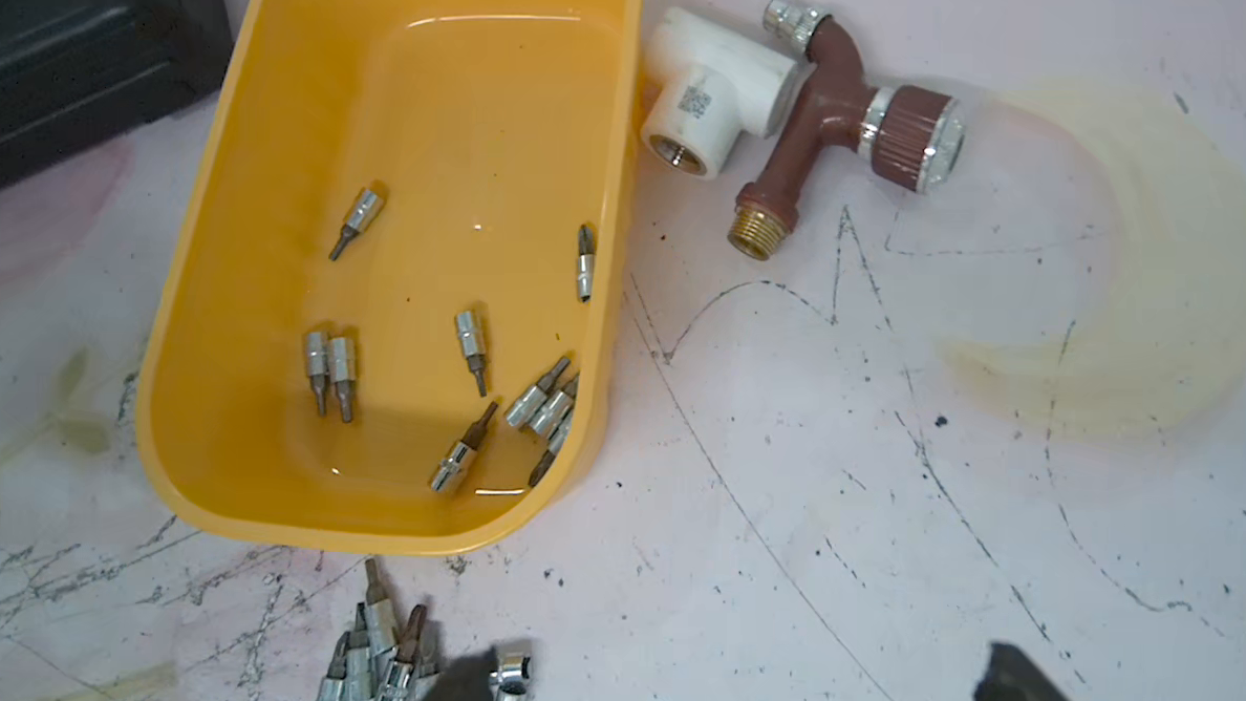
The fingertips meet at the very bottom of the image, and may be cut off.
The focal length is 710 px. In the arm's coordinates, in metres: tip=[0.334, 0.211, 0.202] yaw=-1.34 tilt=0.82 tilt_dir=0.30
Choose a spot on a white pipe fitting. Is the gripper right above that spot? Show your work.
White pipe fitting: pixel (729, 83)
Spot straight below the gripper: (767, 606)
Gap right in the image: about -0.013 m
Gap up in the image: about 0.189 m
Image right, in the arm's axes = (cos(yaw), sin(yaw)) = (cos(-1.34), sin(-1.34)) = (0.229, -0.973)
Image up, in the arm's axes = (-sin(yaw), cos(yaw)) = (0.973, 0.229)
Move = gap right * image right + gap up * image up = -0.013 * (0.229, -0.973) + 0.189 * (0.973, 0.229) = (0.181, 0.056) m
Goal = tip + move = (0.334, 0.211) + (0.181, 0.056) = (0.515, 0.267) m
Length of the move = sqrt(0.181^2 + 0.056^2) = 0.189 m
Lined up (within 0.02 m)? 0.189 >= 0.02, so no
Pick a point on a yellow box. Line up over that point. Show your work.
Yellow box: pixel (442, 26)
Spot straight below the gripper: (767, 606)
Gap right in the image: about -0.159 m
Gap up in the image: about 0.245 m
Image right, in the arm's axes = (cos(yaw), sin(yaw)) = (cos(-1.34), sin(-1.34)) = (0.229, -0.973)
Image up, in the arm's axes = (-sin(yaw), cos(yaw)) = (0.973, 0.229)
Move = gap right * image right + gap up * image up = -0.159 * (0.229, -0.973) + 0.245 * (0.973, 0.229) = (0.202, 0.211) m
Goal = tip + move = (0.334, 0.211) + (0.202, 0.211) = (0.536, 0.422) m
Length of the move = sqrt(0.202^2 + 0.211^2) = 0.292 m
Already lined up (within 0.02 m)? 0.292 >= 0.02, so no
